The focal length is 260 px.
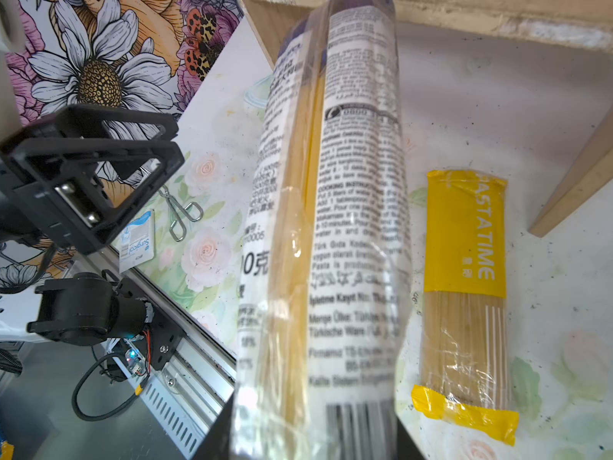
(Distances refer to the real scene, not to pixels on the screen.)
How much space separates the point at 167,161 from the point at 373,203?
165mm

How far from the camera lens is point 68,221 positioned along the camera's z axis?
161mm

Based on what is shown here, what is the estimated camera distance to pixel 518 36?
0.165 metres

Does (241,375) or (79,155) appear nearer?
(241,375)

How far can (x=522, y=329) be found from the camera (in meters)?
0.272

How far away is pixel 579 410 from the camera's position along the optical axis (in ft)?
0.772

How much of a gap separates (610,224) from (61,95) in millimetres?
882

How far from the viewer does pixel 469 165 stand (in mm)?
354

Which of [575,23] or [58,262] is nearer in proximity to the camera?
[575,23]

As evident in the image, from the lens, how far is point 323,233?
0.069m

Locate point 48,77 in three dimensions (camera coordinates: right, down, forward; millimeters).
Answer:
(-489, -271, 504)

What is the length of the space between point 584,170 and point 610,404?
204 millimetres

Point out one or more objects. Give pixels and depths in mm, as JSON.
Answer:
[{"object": "small sachet", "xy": [136, 243], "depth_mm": 542}, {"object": "yellow pack", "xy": [463, 278], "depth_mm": 280}, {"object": "metal clip", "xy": [177, 206], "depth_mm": 541}]

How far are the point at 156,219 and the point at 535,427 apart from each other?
2.159ft

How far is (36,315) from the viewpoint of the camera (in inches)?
12.82

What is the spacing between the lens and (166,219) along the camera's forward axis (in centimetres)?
54.2

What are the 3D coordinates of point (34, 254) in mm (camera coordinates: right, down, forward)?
(-597, 50, 562)

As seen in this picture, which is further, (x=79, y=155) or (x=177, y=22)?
(x=177, y=22)
